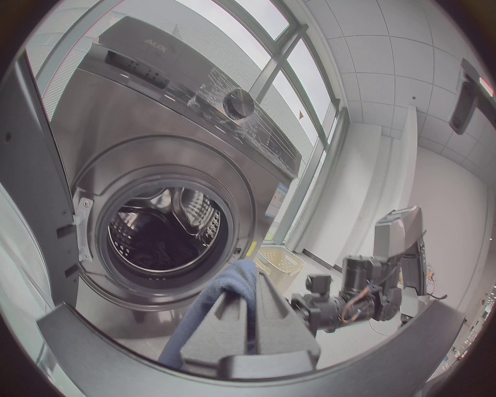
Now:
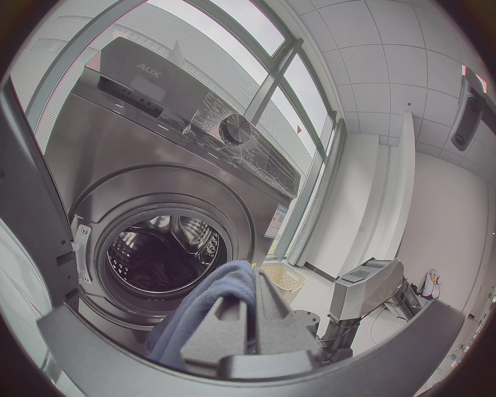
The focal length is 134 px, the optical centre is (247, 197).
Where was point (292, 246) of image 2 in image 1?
[291, 233]
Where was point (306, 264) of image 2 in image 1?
[304, 250]
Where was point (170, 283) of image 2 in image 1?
[171, 262]
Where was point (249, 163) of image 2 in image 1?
[252, 139]
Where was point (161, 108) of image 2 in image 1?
[166, 81]
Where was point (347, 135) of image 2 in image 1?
[350, 124]
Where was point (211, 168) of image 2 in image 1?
[215, 141]
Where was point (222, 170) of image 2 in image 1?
[226, 144]
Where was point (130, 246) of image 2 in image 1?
[131, 227]
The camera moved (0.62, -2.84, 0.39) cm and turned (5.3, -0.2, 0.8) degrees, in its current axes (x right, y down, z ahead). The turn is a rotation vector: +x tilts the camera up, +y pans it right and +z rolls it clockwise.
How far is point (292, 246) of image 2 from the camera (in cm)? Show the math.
In image 1: (291, 233)
Lens distortion: small
Corrected for the turn = (291, 233) rotated by (-5.3, 0.2, -0.8) degrees = (293, 246)
Shift in x = 293 − 292 = 1 px, too small to triangulate
Depth ≈ 205.3 cm
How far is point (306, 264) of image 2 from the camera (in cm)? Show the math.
In image 1: (304, 250)
Lens distortion: too large to triangulate
Depth ≈ 212.3 cm
